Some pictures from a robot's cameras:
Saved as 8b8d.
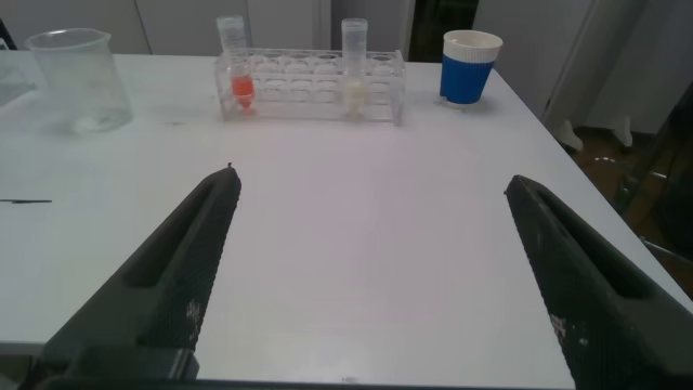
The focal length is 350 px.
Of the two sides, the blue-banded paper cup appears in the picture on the right.
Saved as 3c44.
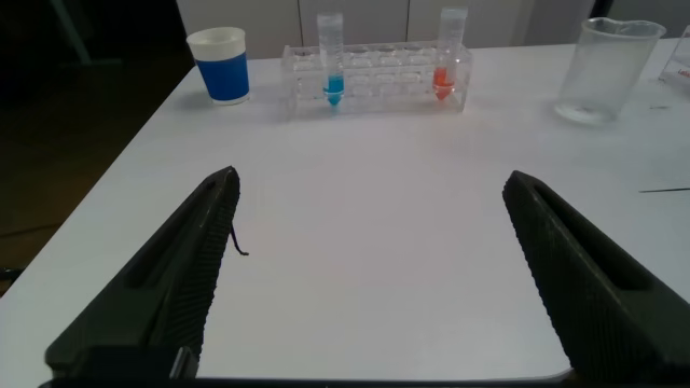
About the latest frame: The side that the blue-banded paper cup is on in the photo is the left.
